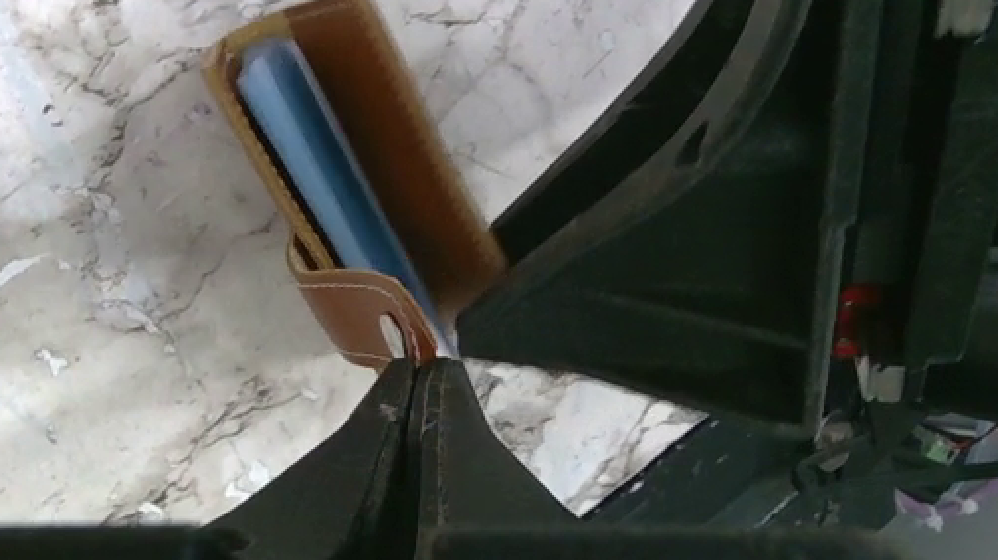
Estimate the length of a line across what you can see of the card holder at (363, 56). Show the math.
Physical size ≈ 3.7 cm
Edges: (286, 217), (438, 140)
Size in pixels = √((438 − 286)² + (217 − 140)²) = 170 px
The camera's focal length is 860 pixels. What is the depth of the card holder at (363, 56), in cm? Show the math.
Distance from the camera = focal length × physical size ÷ size in pixels = 860 × 3.7 ÷ 170 = 18.7 cm
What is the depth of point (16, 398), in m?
0.218
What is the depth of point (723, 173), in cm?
15.3
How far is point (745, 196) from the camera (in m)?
0.155
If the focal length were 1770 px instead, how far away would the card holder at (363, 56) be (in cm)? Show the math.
Distance from the camera = focal length × physical size ÷ size in pixels = 1770 × 3.7 ÷ 170 = 38.5 cm
